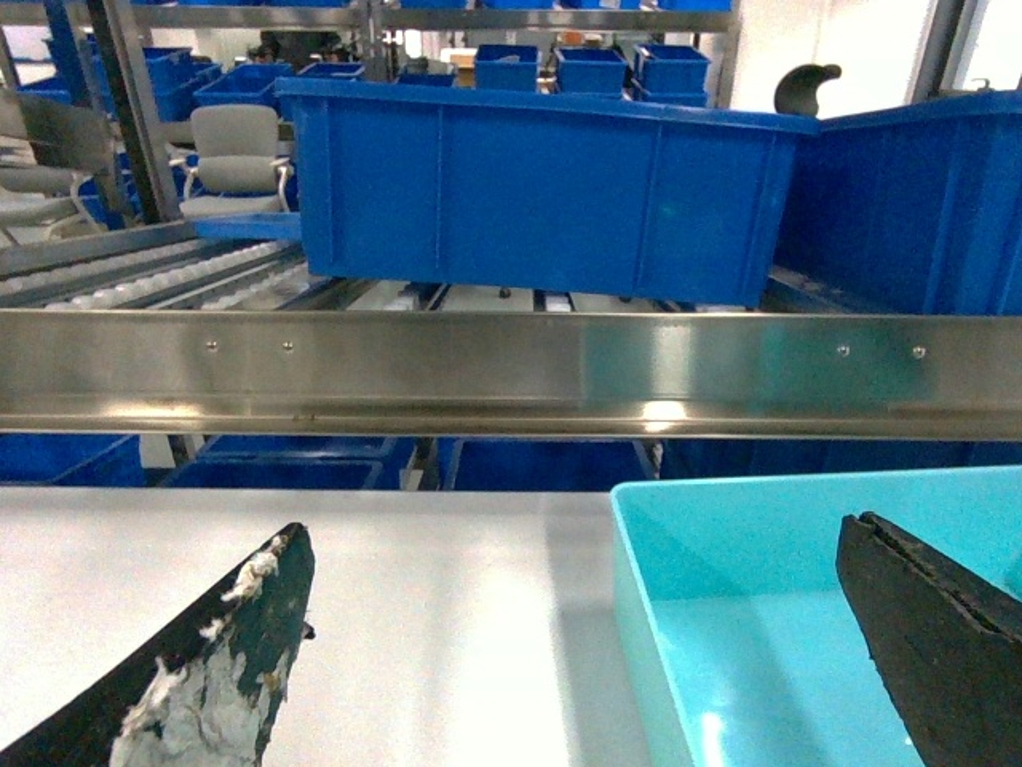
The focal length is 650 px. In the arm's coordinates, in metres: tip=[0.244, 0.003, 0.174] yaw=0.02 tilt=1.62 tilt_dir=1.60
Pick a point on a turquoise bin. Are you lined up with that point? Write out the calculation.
Turquoise bin: at (735, 608)
Where the gripper would land if lowered straight down: below the picture
Gap right in the picture ≈ 0.142 m
Gap up in the picture ≈ 0.244 m
Picture right, in the arm's axes = (cos(yaw), sin(yaw)) = (cos(0.02), sin(0.02)) = (1.000, 0.020)
Picture up, in the arm's axes = (-sin(yaw), cos(yaw)) = (-0.020, 1.000)
Move = gap right × picture right + gap up × picture up = 0.142 × (1.000, 0.020) + 0.244 × (-0.020, 1.000) = (0.137, 0.247) m
New position = tip + move = (0.244, 0.003) + (0.137, 0.247) = (0.381, 0.250) m
Distance to move = √(0.137² + 0.247²) = 0.282 m
Lined up (within 0.02 m)? 0.282 ≥ 0.02, so no
